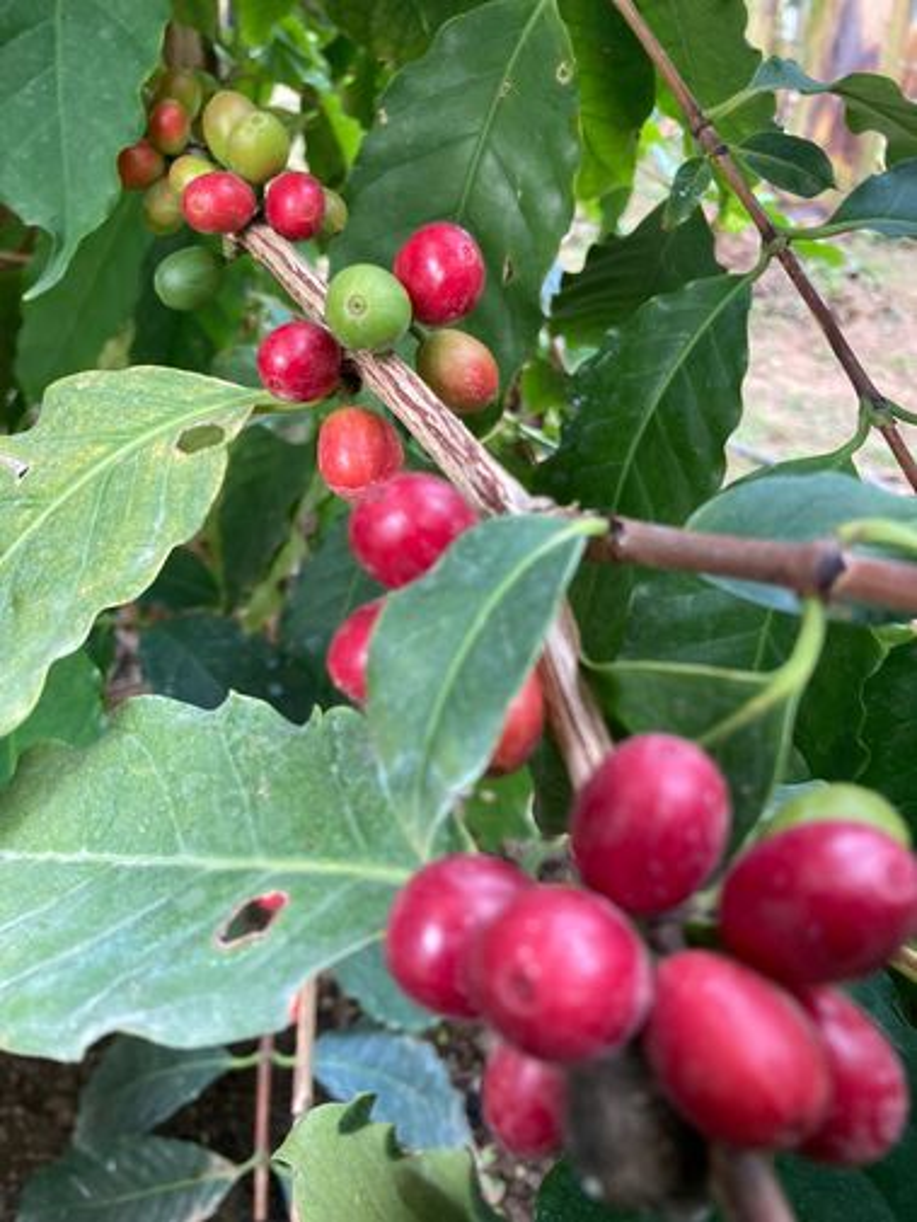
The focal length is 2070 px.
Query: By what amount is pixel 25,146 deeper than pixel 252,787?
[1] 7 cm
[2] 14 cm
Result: 1
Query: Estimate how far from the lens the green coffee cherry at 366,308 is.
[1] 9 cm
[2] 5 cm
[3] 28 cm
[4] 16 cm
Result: 3
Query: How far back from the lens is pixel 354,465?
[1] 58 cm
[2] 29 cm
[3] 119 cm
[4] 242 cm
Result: 2
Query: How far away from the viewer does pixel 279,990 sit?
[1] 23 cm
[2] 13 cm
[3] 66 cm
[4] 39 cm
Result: 1
